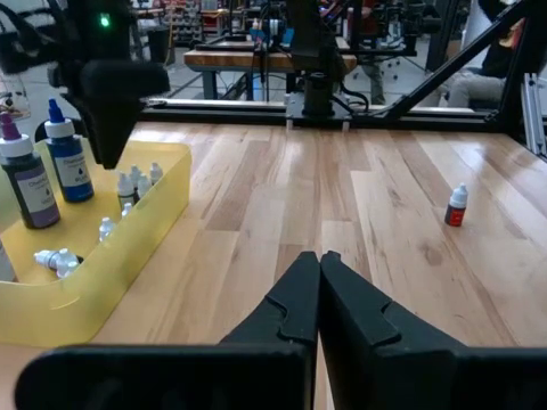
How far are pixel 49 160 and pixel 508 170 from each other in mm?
647

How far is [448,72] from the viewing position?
2.309ft

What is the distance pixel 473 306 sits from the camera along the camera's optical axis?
11.62 inches

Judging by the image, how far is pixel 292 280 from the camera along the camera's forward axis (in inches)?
3.29

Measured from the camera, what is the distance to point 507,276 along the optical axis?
1.083 feet

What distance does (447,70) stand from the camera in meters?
0.70

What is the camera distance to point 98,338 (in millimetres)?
276

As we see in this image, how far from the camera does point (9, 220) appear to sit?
0.41 m

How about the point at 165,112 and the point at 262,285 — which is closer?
the point at 262,285

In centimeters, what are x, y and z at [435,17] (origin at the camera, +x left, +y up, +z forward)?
(-72.1, 83.2, 160.4)

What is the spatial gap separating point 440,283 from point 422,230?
0.09m

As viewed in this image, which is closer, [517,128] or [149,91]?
[149,91]

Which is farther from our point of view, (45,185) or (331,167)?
(331,167)

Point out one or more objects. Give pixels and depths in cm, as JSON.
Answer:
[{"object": "translucent yellow tray", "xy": [139, 216], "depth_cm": 33.5}]

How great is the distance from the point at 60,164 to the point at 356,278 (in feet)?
1.45

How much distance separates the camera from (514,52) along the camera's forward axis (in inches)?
26.53

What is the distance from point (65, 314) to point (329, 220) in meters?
0.27

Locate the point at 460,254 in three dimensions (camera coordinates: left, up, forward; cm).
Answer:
(-18.8, -5.0, 36.1)
